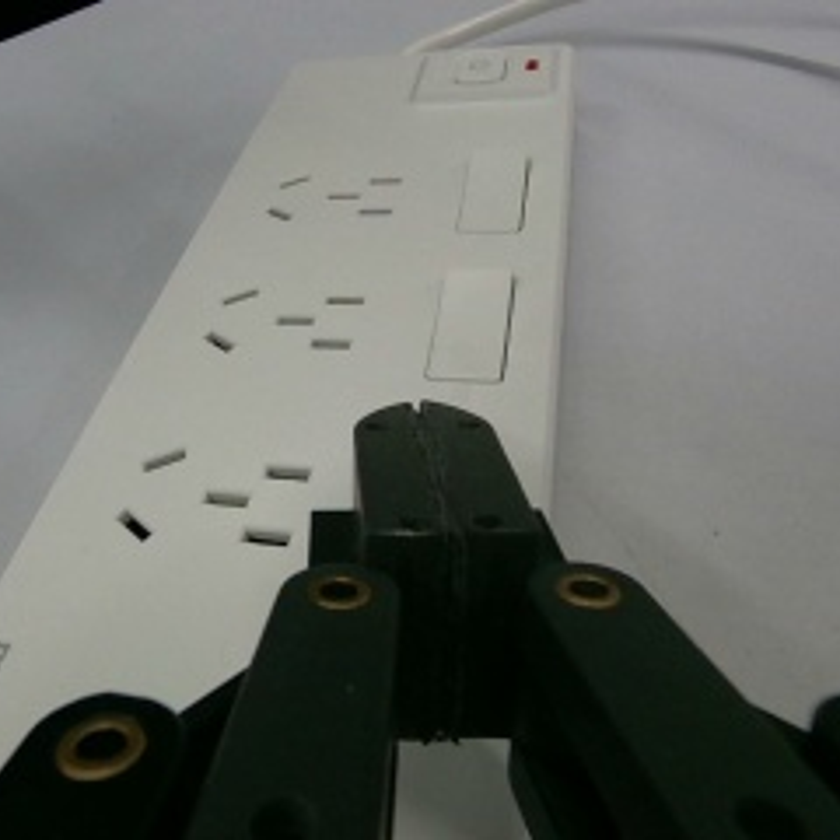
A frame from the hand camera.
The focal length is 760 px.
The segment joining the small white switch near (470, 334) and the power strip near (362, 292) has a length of 2.7 centimeters.
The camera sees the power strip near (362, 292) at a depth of 15.6 centimeters.
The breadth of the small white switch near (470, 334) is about 1.2 centimeters.
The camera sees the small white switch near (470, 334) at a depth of 14.1 centimeters.
